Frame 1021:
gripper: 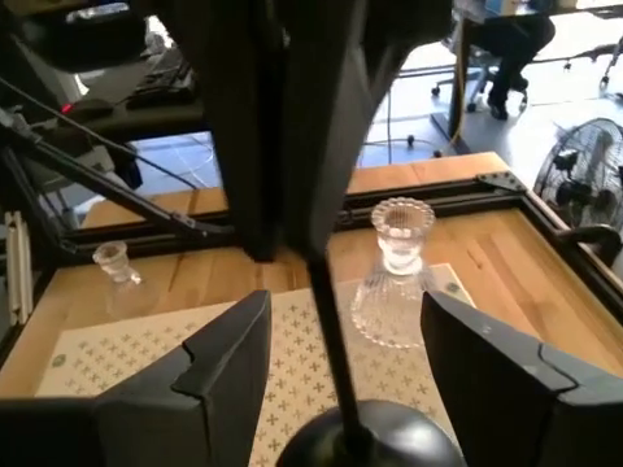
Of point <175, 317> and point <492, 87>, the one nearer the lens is point <175, 317>.
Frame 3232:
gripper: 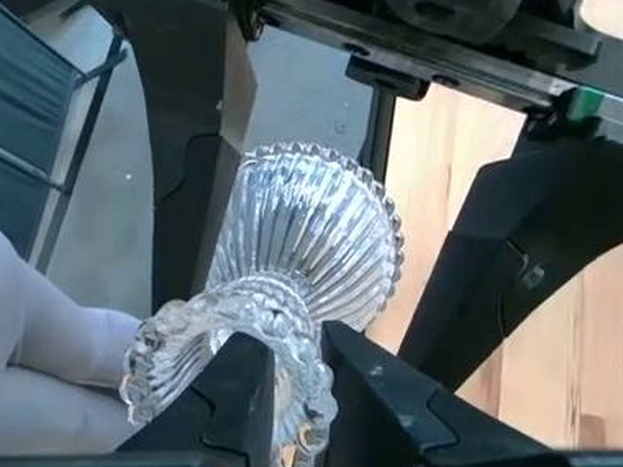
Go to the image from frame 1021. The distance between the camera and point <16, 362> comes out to 50.7 centimetres.
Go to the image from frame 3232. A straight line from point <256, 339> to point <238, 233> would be 4.3 centimetres long.
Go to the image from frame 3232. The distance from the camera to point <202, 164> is 10.1 centimetres.
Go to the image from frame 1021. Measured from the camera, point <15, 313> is 56.1 centimetres away.
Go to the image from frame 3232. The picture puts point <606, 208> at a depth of 10.1 centimetres.
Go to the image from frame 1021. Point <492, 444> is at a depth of 7.4 centimetres.
